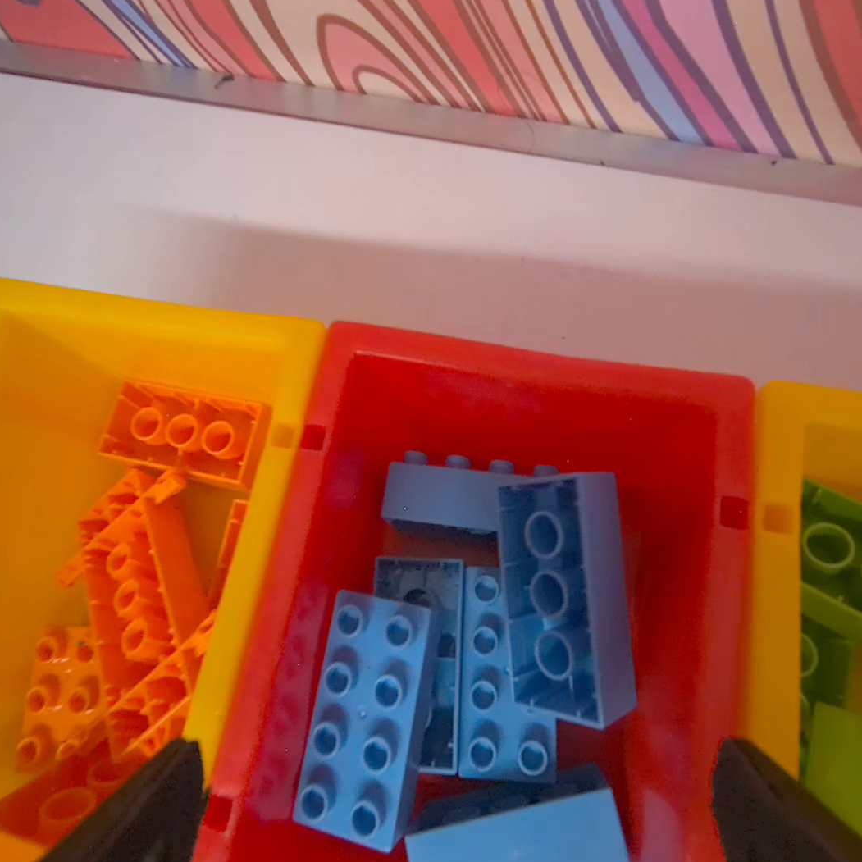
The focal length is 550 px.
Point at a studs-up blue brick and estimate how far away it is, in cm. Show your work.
Pixel: (369, 713)
Edges: (314, 711), (418, 732)
Size in the image = √((418 - 314)² + (732 - 711)²) = 106 px
Actual size ≈ 3.2 cm
Depth = focal length · actual size / size in the image = 550 · 3.2 / 106 = 16.6 cm
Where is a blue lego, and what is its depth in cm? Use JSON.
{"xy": [506, 840], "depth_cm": 15.7}
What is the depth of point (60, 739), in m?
0.192
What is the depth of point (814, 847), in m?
0.071
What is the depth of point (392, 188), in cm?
27.5
